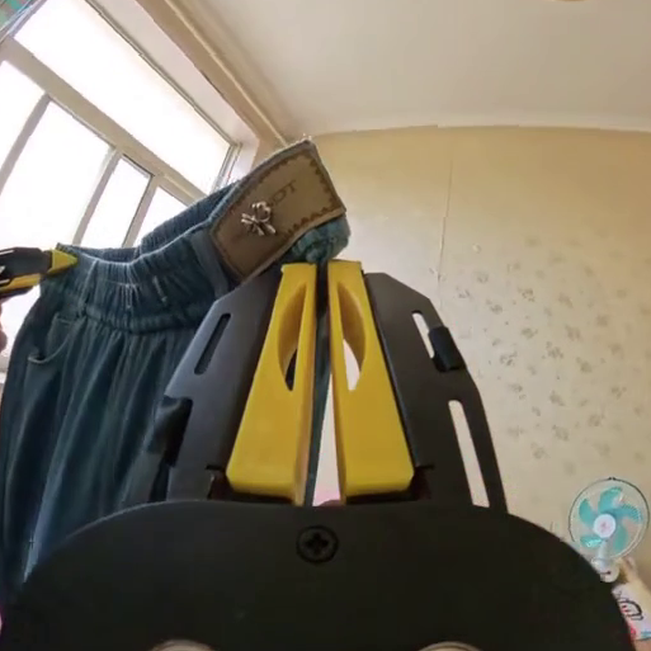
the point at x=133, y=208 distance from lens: 216.8 centimetres
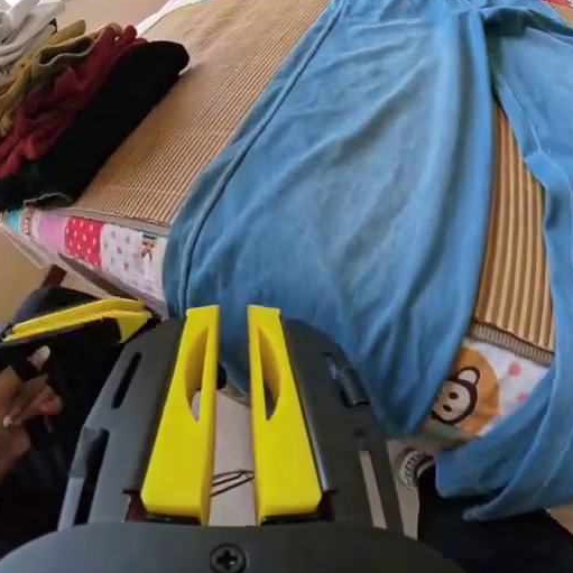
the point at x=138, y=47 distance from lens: 45.8 centimetres
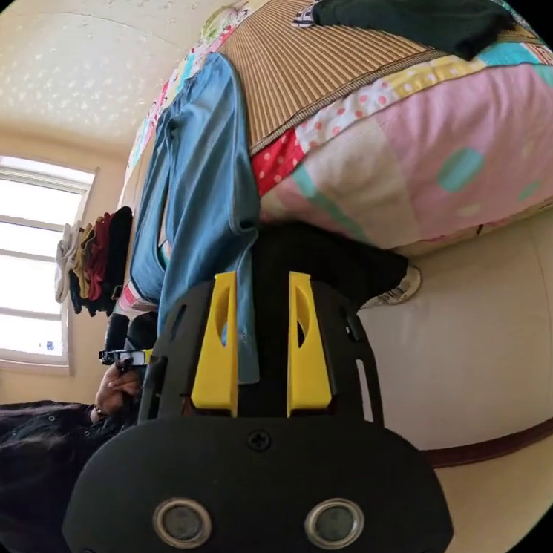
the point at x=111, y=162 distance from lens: 168.7 centimetres
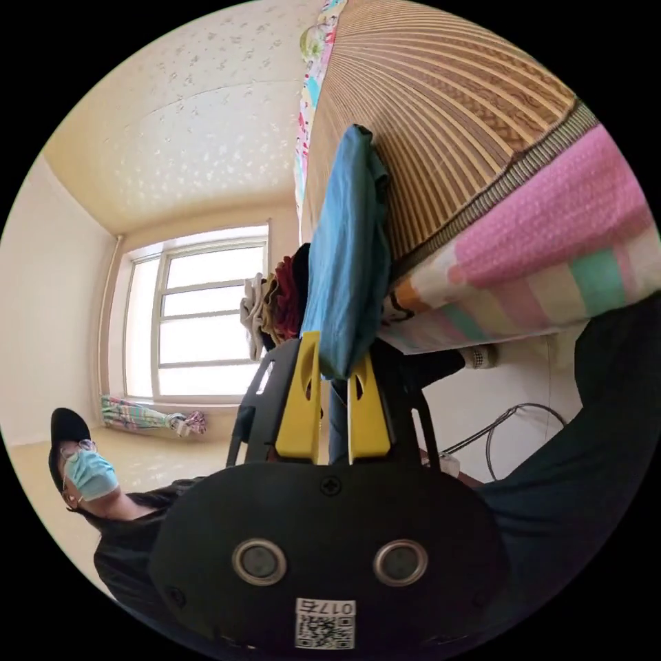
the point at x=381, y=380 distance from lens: 8.3 centimetres
